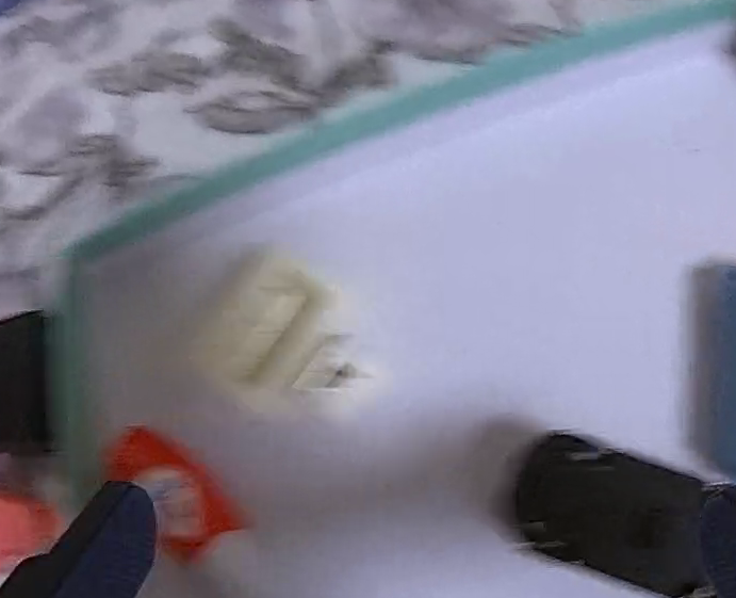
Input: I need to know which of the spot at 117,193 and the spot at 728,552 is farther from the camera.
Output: the spot at 117,193
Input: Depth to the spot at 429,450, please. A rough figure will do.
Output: roughly 20 cm
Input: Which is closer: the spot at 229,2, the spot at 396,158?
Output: the spot at 396,158
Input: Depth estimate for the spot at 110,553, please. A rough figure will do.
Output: roughly 9 cm
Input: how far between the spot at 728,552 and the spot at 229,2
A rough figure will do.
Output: roughly 33 cm
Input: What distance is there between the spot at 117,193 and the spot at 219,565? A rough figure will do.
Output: roughly 18 cm
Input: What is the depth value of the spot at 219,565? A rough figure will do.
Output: roughly 19 cm
